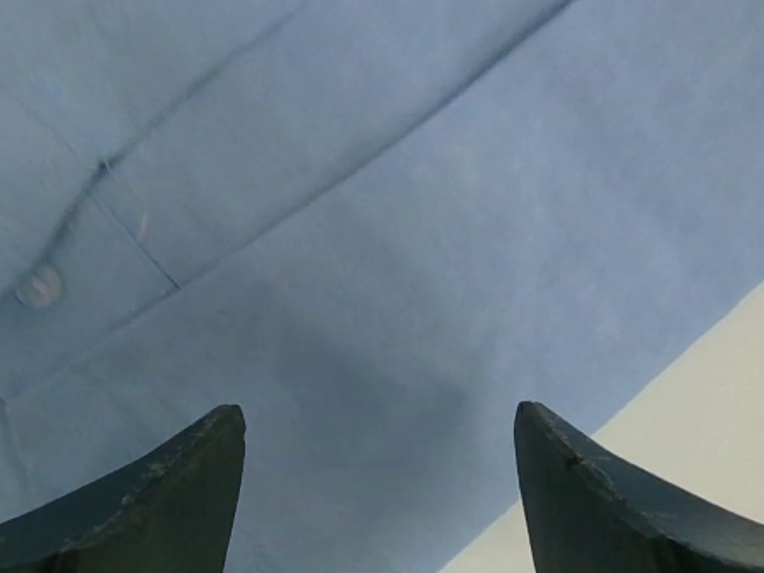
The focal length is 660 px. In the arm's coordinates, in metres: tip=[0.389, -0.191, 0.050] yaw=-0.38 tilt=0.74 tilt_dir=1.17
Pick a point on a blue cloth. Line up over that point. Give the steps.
Blue cloth: pixel (465, 172)
Going straight down, the gripper lands at: (370, 387)
Error right in the image ≈ 0.023 m
Error up in the image ≈ 0.055 m
Image right, in the arm's axes = (cos(yaw), sin(yaw)) = (cos(-0.38), sin(-0.38)) = (0.929, -0.371)
Image up, in the arm's axes = (-sin(yaw), cos(yaw)) = (0.371, 0.929)
Move = error right × image right + error up × image up = 0.023 × (0.929, -0.371) + 0.055 × (0.371, 0.929) = (0.042, 0.043) m
Goal = tip + move = (0.389, -0.191) + (0.042, 0.043) = (0.431, -0.148) m
Length of the move = √(0.042² + 0.043²) = 0.060 m
Lined up before moving (within 0.02 m)? 0.060 ≥ 0.02, so no
